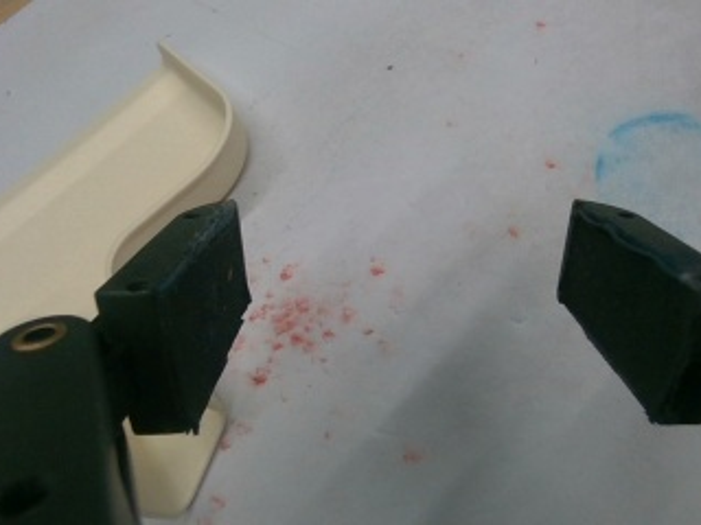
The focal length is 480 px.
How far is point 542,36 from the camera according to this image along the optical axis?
0.185 metres

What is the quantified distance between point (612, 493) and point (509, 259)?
0.068 meters

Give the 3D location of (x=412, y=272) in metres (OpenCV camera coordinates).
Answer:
(0.020, 0.003, 0.153)

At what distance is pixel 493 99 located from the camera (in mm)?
177

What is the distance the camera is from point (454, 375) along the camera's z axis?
134 millimetres

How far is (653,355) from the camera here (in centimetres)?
7.7

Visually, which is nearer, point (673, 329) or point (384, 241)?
point (673, 329)

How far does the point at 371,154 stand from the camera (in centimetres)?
18.2

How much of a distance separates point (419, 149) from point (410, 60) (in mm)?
50

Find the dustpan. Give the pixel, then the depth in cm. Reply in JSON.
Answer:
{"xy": [58, 219], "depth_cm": 21.6}

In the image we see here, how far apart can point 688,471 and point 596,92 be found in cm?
12.5

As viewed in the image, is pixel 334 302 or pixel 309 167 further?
pixel 309 167

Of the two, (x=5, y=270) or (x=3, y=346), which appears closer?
(x=3, y=346)

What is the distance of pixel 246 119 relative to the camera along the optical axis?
212 millimetres

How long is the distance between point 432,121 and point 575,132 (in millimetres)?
52

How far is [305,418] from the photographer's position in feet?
0.464

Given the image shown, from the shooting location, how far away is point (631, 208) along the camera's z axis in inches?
5.56

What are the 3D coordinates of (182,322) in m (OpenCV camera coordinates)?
(-0.027, 0.010, 0.080)
